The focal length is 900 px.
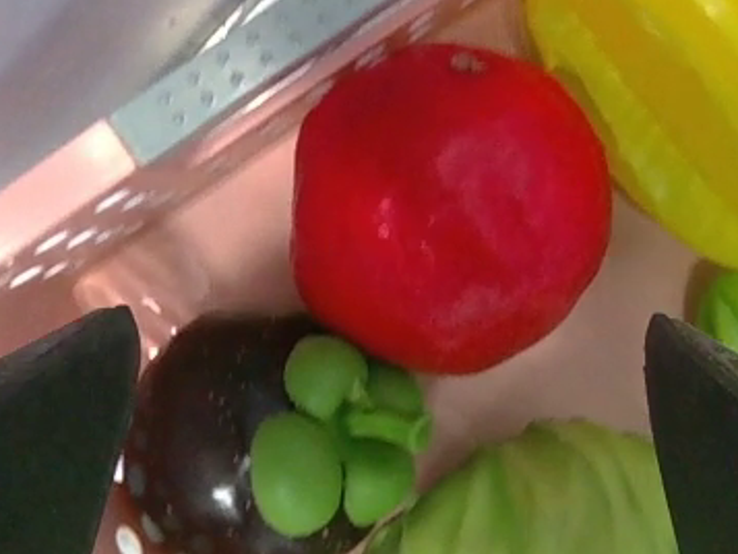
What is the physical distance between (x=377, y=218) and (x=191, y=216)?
0.085 m

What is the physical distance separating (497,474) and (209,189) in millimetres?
111

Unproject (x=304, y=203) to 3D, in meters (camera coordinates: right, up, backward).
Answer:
(-0.013, 0.016, -0.191)

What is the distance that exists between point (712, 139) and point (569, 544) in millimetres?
92

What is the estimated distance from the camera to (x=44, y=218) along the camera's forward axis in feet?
0.544

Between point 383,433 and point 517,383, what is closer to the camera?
point 383,433

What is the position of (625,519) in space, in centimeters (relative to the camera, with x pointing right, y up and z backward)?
(5.2, -4.9, -17.9)

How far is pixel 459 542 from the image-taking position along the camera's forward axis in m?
0.184

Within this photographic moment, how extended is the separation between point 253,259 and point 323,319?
52mm

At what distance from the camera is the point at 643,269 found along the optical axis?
9.68 inches

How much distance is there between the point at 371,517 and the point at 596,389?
0.087 m

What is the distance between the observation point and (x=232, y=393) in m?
0.196

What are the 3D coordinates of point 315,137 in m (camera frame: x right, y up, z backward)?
(-0.011, 0.030, -0.189)

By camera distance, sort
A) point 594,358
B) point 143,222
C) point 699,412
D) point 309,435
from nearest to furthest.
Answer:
point 699,412, point 309,435, point 143,222, point 594,358

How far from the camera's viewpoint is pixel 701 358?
4.66 inches

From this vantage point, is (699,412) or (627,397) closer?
(699,412)

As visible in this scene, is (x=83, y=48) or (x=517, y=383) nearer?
(x=83, y=48)

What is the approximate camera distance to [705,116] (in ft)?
0.622

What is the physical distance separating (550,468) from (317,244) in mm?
68

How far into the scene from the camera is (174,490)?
198mm

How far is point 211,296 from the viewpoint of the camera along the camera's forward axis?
0.822 ft

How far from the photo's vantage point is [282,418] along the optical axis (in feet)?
0.627

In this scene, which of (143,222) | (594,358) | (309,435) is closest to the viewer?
(309,435)
